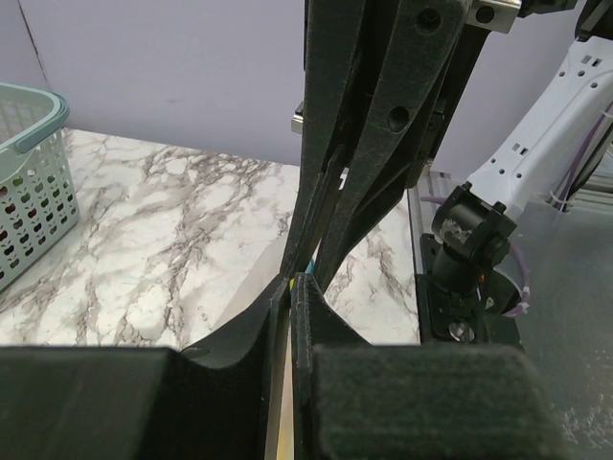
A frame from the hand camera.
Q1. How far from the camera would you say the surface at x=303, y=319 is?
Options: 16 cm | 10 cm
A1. 10 cm

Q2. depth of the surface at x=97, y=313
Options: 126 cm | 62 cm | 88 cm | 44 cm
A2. 44 cm

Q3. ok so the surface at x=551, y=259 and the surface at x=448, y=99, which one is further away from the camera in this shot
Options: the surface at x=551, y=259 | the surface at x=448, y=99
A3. the surface at x=551, y=259

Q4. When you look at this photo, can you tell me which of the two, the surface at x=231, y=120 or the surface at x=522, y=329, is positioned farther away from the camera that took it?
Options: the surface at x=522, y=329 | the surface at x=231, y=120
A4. the surface at x=231, y=120

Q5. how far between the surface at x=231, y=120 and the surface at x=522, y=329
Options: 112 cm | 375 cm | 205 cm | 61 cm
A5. 61 cm

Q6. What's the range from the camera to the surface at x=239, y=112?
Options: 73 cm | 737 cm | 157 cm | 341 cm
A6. 73 cm

